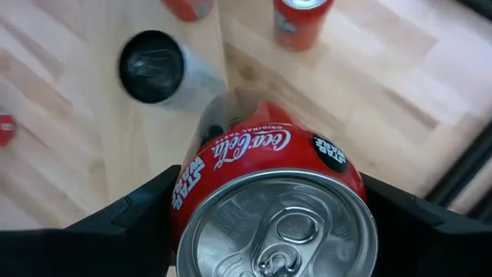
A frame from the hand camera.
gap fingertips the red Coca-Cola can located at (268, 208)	0.04m
